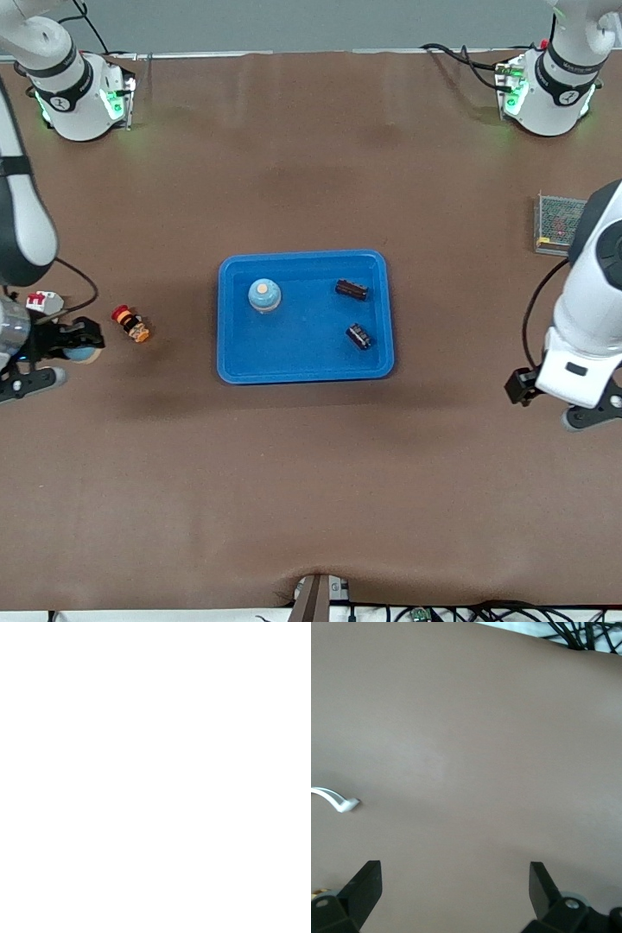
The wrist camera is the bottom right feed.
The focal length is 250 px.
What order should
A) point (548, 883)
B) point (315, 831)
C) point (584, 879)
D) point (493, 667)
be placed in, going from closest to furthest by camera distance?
point (548, 883) → point (584, 879) → point (493, 667) → point (315, 831)

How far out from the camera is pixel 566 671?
0.397 metres

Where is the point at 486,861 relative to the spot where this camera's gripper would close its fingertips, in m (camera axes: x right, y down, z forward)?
(0.040, 0.070, 0.235)

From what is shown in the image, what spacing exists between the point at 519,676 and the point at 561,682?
0.068 m

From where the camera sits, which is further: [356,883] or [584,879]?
[584,879]

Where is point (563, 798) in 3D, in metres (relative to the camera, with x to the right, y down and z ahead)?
(0.151, 0.033, 0.388)

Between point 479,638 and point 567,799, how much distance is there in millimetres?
300

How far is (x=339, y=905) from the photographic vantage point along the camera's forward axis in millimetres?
104

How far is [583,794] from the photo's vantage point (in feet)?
1.260

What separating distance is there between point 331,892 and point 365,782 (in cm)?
34.4

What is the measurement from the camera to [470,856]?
0.403 m

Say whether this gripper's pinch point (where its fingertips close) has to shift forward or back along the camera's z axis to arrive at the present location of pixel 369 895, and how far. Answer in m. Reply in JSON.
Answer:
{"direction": "back", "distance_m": 0.030}

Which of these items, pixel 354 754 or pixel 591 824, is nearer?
pixel 591 824

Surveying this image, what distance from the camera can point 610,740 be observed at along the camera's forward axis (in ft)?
1.256

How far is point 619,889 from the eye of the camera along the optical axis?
371mm

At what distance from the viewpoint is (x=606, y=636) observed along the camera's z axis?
1.296 feet

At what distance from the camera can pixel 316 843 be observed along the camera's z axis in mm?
440

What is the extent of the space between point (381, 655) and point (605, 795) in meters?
0.439

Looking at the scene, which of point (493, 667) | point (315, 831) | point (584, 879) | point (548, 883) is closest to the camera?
point (548, 883)

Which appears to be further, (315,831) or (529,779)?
(315,831)

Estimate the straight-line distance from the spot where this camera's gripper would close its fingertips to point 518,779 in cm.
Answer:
25.9

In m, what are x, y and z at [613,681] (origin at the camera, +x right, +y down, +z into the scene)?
(0.231, -0.151, 0.387)

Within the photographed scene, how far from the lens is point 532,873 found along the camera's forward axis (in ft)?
0.456

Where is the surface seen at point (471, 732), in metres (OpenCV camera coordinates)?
(0.009, -0.073, 0.412)

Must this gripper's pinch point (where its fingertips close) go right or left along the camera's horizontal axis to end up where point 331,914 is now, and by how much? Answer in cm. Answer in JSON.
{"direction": "left", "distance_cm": 4.5}

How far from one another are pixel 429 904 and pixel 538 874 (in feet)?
1.095

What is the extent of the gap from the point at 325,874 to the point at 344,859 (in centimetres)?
4.5
